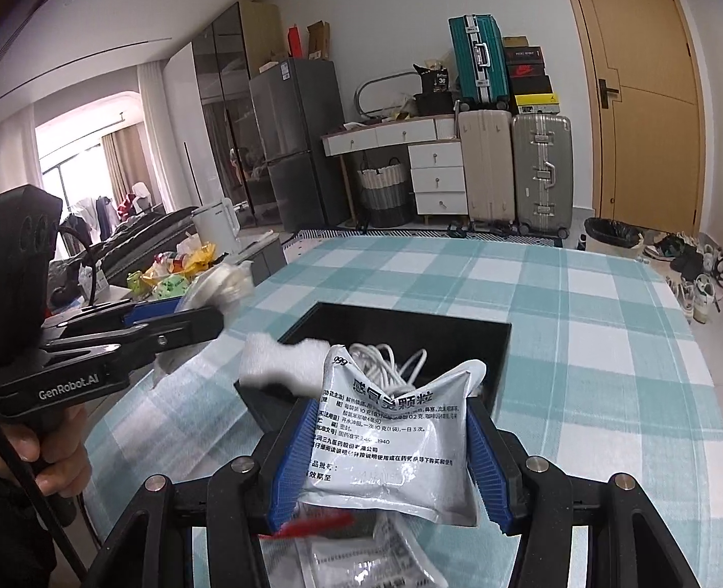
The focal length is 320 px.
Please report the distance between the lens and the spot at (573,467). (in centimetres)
Maybe 16.2 centimetres.
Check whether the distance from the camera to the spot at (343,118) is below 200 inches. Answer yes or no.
yes
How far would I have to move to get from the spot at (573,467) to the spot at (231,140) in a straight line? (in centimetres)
About 322.4 centimetres, straight-line.
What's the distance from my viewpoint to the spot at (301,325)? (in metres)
0.274 metres, roughly.
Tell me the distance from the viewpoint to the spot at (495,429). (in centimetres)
8.6 centimetres or so.
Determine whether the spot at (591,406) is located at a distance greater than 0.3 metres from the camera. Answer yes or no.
no
